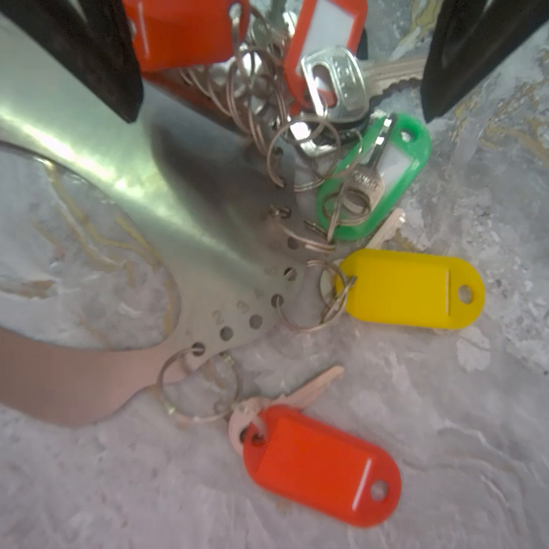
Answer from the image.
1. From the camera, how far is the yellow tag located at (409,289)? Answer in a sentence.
The z-distance from the camera to the yellow tag located at (409,289) is 10 cm.
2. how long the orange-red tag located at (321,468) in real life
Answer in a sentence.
Based on the photo, the length of the orange-red tag located at (321,468) is estimated at 5 cm.
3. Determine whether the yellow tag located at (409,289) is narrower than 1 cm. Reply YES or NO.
NO.
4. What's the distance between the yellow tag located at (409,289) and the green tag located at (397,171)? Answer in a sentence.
From the yellow tag located at (409,289) to the green tag located at (397,171) it is 4 cm.
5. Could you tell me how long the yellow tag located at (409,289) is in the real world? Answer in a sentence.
In real life, the yellow tag located at (409,289) is about 4 cm long.
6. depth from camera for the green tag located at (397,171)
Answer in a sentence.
From the lens, the green tag located at (397,171) is about 10 cm away.
